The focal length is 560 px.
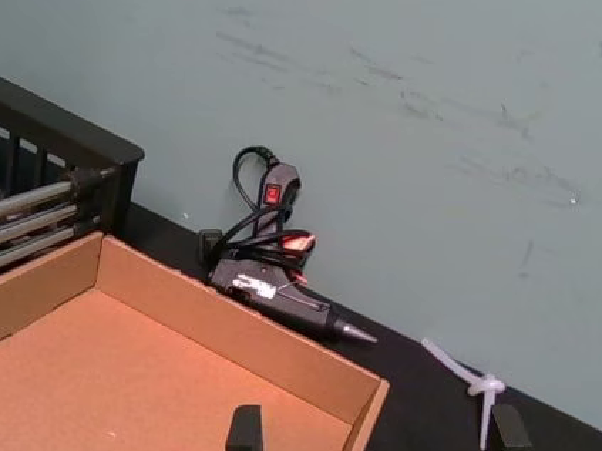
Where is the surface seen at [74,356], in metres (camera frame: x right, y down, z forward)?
(-0.123, 0.072, 0.315)

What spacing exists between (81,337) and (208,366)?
7.3 cm

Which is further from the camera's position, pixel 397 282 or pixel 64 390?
pixel 397 282

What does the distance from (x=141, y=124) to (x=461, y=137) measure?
253mm

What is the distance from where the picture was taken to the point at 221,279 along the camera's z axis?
0.386m

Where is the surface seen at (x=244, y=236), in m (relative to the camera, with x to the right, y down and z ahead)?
(-0.041, 0.009, 0.424)

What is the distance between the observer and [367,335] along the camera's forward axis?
1.280 ft

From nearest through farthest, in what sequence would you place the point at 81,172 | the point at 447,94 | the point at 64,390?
the point at 64,390 < the point at 81,172 < the point at 447,94

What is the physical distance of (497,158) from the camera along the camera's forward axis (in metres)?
0.359

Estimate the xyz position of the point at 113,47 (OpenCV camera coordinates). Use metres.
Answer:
(-0.143, -0.136, 0.453)

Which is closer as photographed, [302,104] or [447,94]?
[447,94]

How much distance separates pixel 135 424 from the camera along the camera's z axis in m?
0.286

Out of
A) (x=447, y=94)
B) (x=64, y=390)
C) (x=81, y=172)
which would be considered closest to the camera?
(x=64, y=390)

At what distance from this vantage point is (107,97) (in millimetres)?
469

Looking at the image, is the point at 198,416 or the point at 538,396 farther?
the point at 538,396

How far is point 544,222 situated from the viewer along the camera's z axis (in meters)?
0.359

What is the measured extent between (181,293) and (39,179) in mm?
123

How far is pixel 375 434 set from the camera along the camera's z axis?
12.88 inches

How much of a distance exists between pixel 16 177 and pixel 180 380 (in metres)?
0.186

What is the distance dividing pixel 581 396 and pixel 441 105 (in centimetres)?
23.3

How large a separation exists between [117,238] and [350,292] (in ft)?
0.564

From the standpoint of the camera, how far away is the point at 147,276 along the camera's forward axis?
0.353 metres

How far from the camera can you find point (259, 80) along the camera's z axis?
40.9cm
